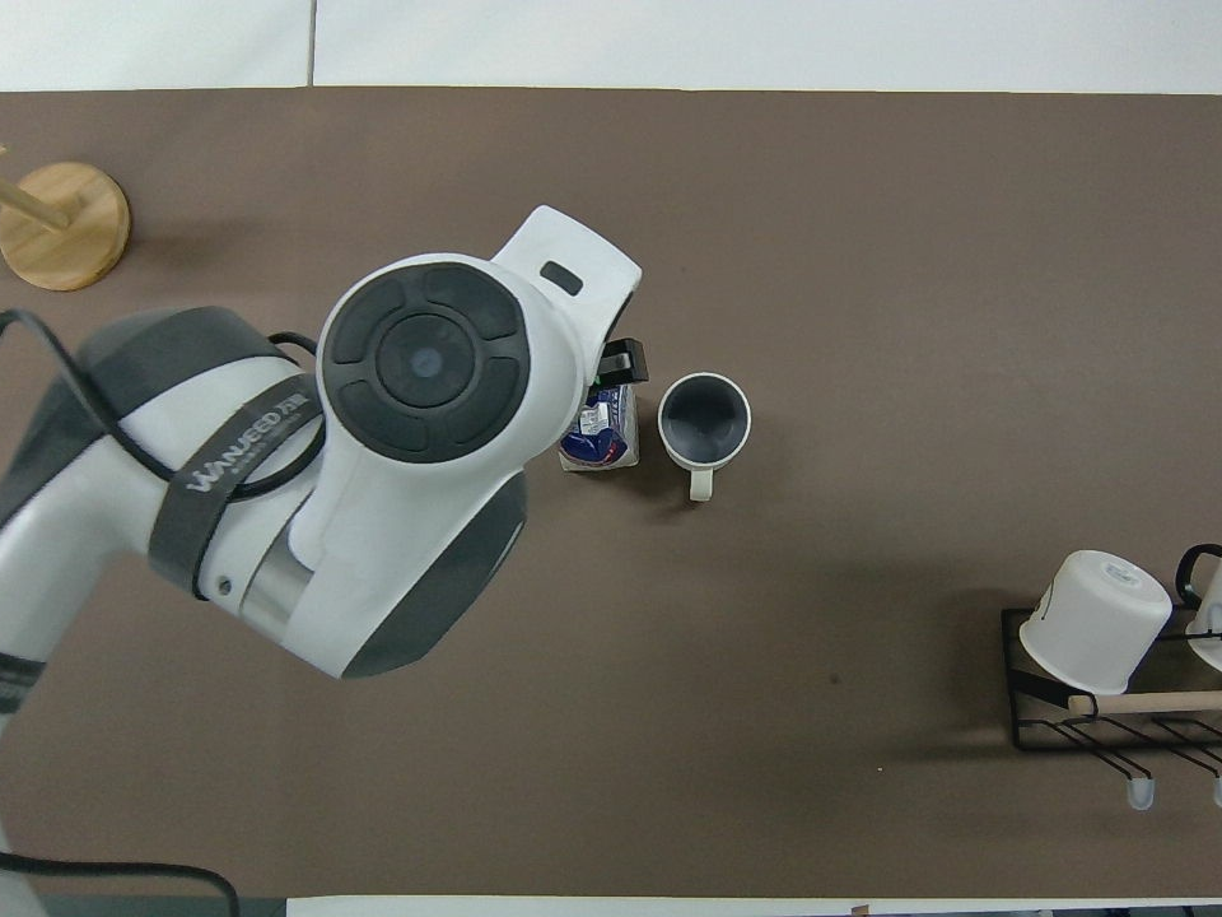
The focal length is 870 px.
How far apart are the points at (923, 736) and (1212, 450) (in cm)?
39.7
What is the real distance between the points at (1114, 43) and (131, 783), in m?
1.219
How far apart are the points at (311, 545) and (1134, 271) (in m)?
0.846
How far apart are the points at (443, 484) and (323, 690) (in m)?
0.617
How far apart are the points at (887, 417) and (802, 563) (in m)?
0.168
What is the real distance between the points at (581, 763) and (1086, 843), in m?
0.478
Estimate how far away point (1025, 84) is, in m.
0.904
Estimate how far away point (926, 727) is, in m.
0.829
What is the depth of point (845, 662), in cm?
83.8
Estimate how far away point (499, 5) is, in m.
0.915
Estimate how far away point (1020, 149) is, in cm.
88.9
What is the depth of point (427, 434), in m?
0.292
